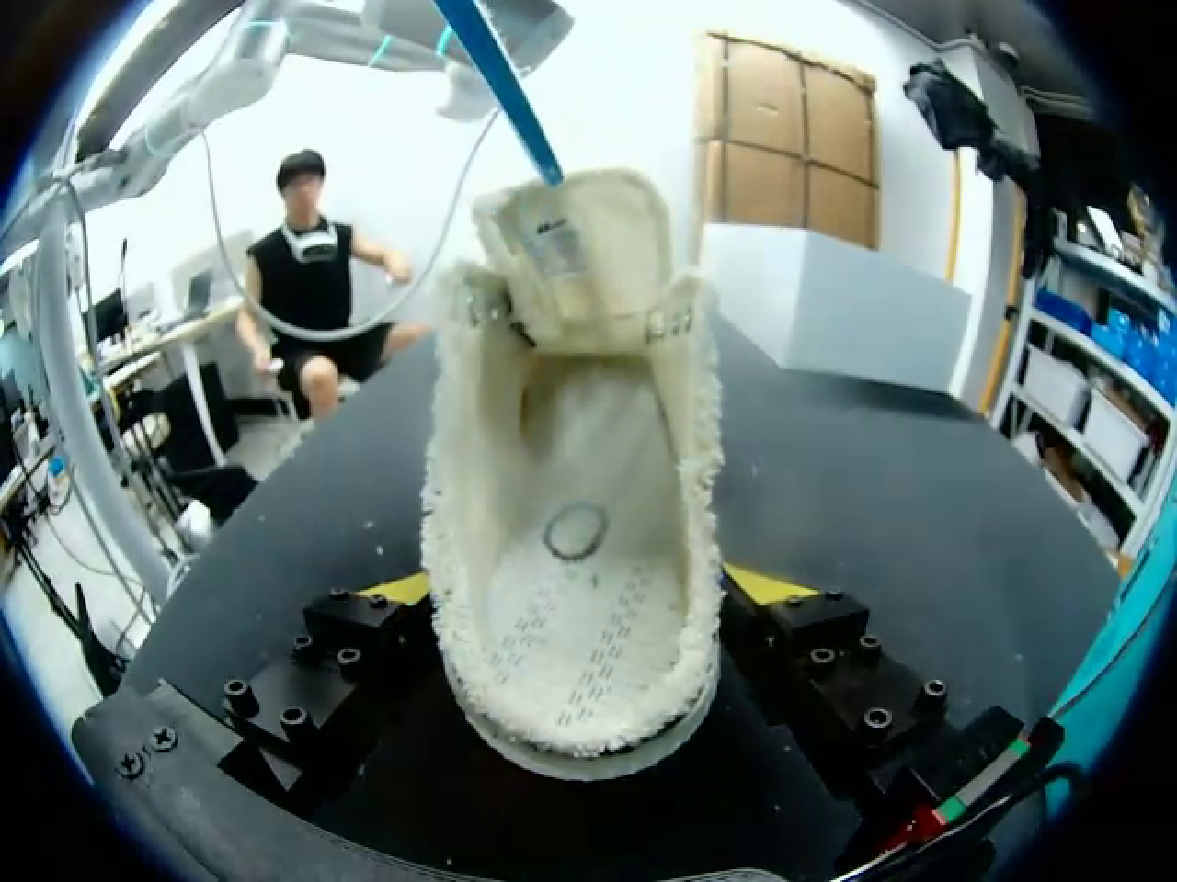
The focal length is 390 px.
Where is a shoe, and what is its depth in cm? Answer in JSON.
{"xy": [580, 498], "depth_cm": 15.5}
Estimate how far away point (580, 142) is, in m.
1.18
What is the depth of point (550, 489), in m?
0.16
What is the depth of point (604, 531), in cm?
14.0
